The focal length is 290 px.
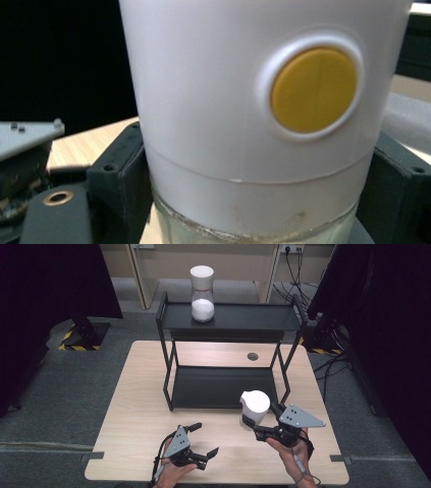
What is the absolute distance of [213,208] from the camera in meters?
0.066

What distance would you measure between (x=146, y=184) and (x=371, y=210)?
0.218ft

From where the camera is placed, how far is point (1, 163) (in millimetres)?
193

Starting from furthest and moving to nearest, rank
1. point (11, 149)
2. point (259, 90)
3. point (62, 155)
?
point (62, 155)
point (11, 149)
point (259, 90)

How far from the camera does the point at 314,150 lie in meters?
0.060

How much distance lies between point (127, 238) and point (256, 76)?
56 mm

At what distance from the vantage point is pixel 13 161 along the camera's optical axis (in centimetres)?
19.9

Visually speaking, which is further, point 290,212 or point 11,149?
point 11,149

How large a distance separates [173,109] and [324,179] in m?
0.036

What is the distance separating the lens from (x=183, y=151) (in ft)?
0.207

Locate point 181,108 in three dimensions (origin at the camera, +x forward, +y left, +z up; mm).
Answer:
(59, 7, 3)

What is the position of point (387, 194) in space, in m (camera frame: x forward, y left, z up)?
(0.078, -0.046, -0.020)

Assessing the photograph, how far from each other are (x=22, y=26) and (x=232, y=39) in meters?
1.301

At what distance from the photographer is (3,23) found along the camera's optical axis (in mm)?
1049

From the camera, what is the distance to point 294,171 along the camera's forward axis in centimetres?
6.1

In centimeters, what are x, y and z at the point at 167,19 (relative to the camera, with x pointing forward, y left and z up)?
(5.2, 0.8, 1.8)

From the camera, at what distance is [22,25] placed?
1080 mm

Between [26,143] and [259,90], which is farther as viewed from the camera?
[26,143]

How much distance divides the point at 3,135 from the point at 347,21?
229mm

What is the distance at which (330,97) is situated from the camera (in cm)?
5.4

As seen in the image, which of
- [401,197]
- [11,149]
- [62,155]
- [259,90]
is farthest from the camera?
[62,155]

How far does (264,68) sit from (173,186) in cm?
3.7
